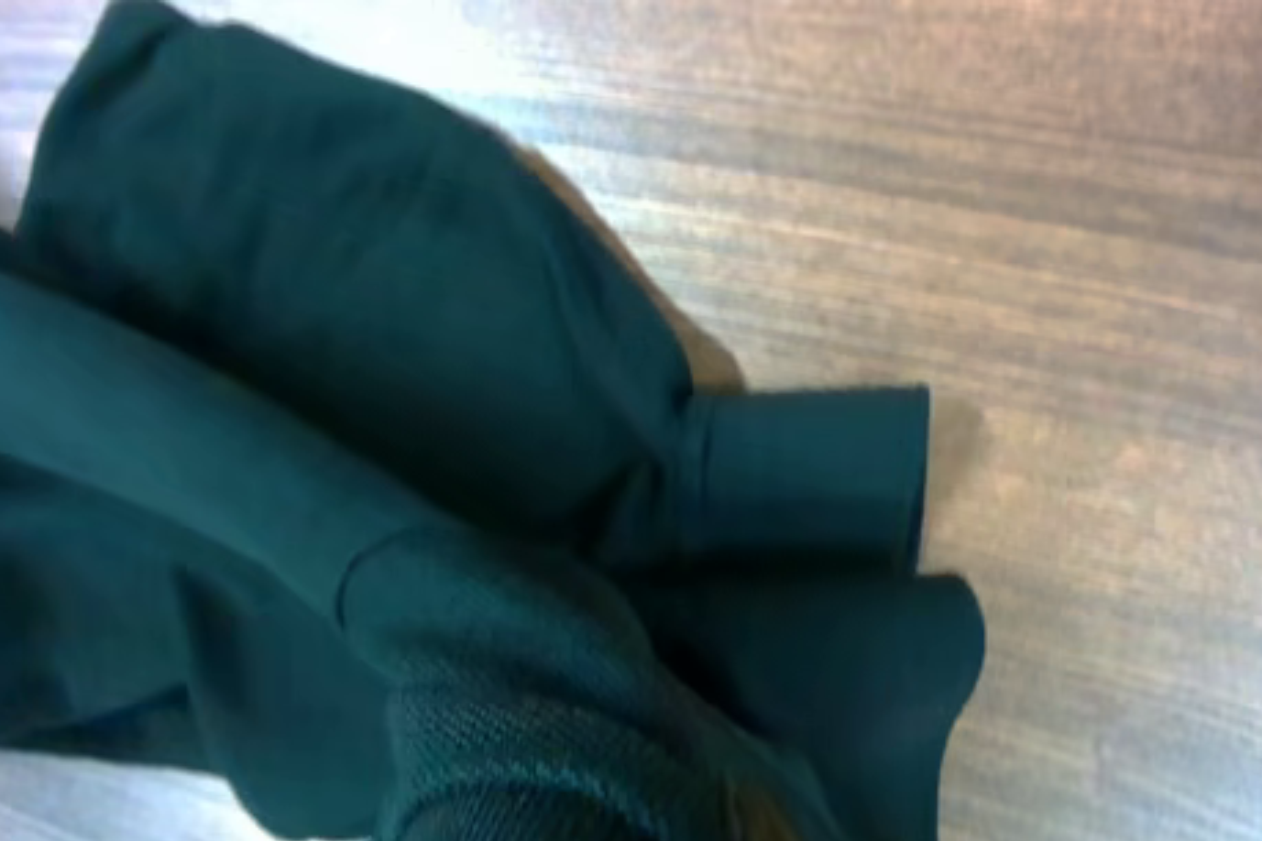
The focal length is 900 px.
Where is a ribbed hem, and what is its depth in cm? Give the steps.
Location: (804, 457)
Opposite edges: (682, 467), (924, 480)
Apparent size = √((924 − 682)² + (480 − 467)²) = 242 px
Actual size ≈ 6.8 cm
Depth = focal length × actual size ÷ apparent size = 900 × 6.8 ÷ 242 = 25.3 cm
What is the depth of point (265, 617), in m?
0.290
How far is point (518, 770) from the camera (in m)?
0.094
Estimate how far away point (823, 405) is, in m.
0.250
